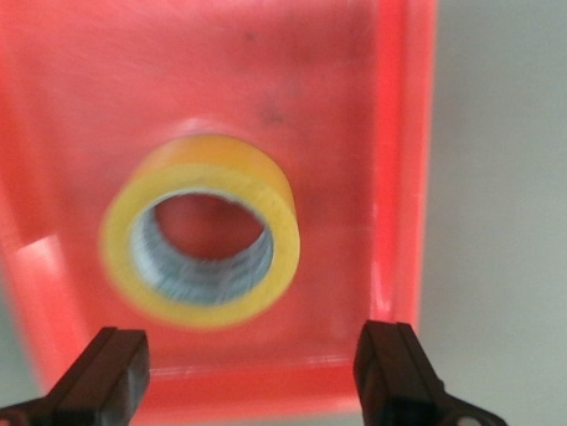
In this image, the depth of the point at (49, 193) is roughly 308 millimeters.
The distance separating the point at (22, 175) and the point at (221, 114) is roughly 129 millimeters.
A straight line from the point at (366, 102) to the point at (116, 137) would be 155 millimeters long.
The point at (116, 137) sits 293 millimeters from the camera.
The depth of the point at (320, 165) is 308 millimeters.
The point at (221, 114) appears at a camera distance of 290 millimeters.
